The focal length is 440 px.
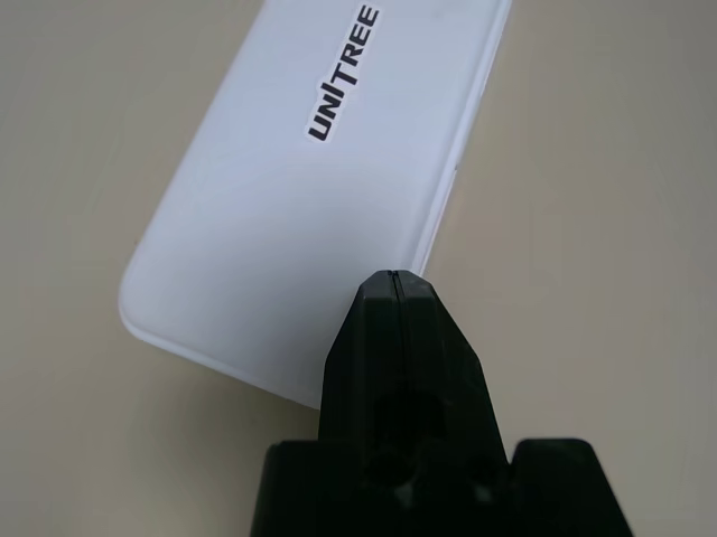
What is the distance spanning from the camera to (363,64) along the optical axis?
0.484 feet

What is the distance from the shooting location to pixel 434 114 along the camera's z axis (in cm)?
14.5

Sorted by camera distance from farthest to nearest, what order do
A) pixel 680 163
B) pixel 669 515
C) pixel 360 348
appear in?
pixel 680 163 → pixel 669 515 → pixel 360 348

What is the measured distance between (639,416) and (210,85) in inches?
7.22

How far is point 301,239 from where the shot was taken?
131 mm

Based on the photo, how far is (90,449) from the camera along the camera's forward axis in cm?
13.6

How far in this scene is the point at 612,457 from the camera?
131 mm

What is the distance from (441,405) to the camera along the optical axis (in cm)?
6.7

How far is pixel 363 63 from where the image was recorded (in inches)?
5.81

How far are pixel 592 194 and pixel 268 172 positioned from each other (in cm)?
11.2

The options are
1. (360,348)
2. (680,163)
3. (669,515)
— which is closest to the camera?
(360,348)

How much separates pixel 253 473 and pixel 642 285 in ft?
0.453

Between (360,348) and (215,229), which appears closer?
(360,348)

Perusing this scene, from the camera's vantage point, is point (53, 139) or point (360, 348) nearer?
point (360, 348)

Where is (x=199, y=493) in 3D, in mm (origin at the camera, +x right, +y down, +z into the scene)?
(-48, 67, 132)

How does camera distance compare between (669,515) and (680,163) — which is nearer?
(669,515)

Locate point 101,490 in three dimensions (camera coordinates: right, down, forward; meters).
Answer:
(-0.078, 0.066, 0.132)

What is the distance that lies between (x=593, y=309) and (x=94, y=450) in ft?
0.539

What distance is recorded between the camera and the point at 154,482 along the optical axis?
0.133m

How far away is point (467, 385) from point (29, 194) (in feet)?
0.562

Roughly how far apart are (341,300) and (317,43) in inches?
3.52

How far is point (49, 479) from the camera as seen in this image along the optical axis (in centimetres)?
13.3

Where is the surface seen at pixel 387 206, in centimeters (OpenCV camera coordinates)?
(0.8, -2.0, 13.5)
